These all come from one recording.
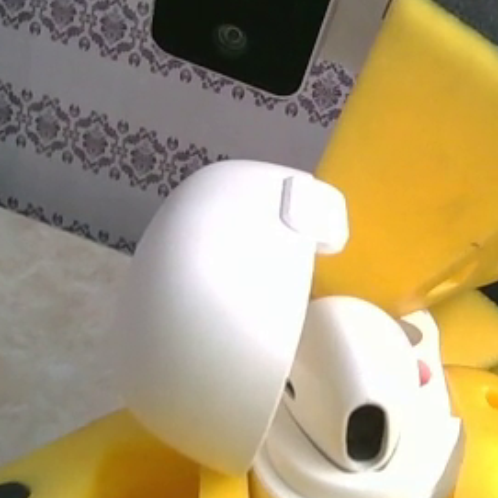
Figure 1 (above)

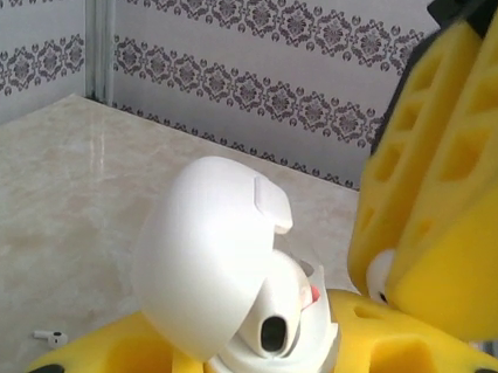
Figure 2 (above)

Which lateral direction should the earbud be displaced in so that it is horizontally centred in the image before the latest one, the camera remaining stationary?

left

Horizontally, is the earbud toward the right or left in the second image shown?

left

